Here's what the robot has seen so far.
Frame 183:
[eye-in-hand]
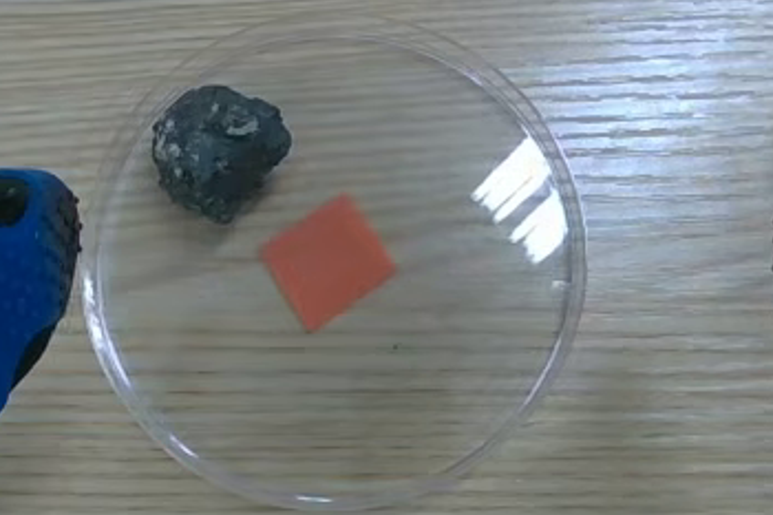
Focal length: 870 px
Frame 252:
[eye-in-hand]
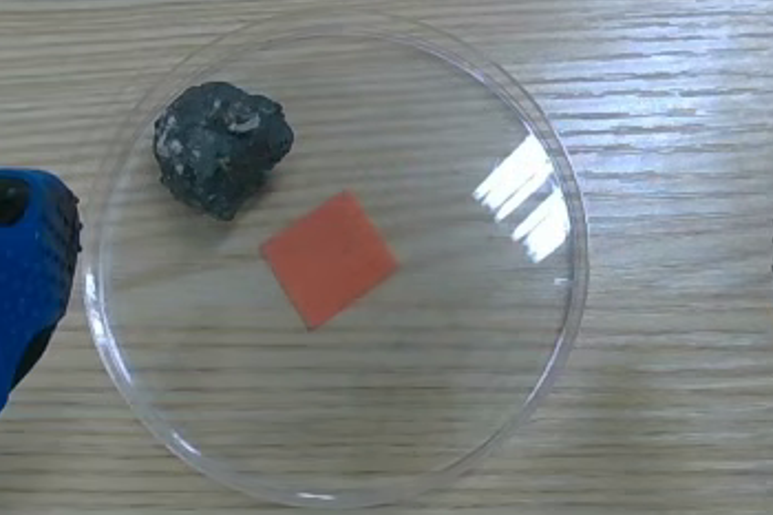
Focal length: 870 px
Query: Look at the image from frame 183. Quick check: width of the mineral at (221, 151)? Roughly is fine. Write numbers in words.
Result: Two centimetres
